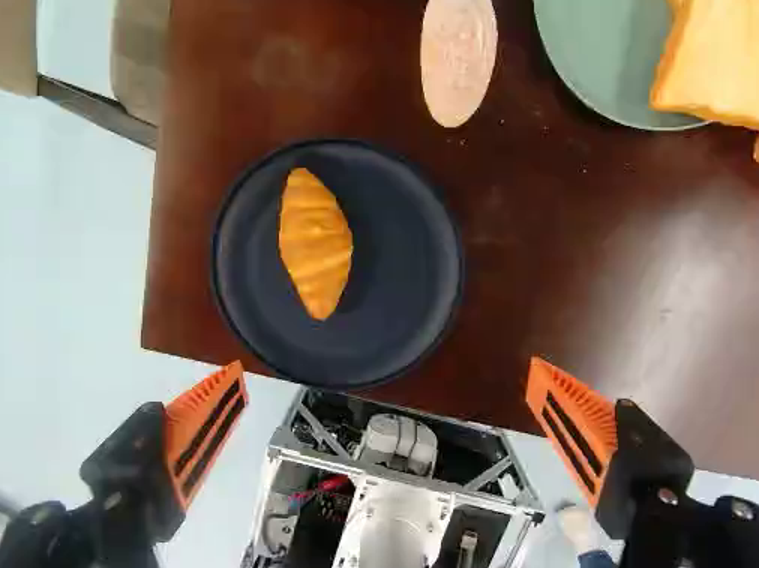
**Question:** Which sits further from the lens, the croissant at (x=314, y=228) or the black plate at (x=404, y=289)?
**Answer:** The black plate

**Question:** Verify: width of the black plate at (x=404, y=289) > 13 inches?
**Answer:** No

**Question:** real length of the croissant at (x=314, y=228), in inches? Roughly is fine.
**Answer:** ~5 inches

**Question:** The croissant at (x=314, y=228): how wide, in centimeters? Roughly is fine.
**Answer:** ~7 centimeters

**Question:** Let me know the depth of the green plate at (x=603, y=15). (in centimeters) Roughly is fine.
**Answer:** ~31 centimeters

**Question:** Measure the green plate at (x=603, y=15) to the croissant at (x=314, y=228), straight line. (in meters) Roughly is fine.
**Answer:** ~0.32 meters

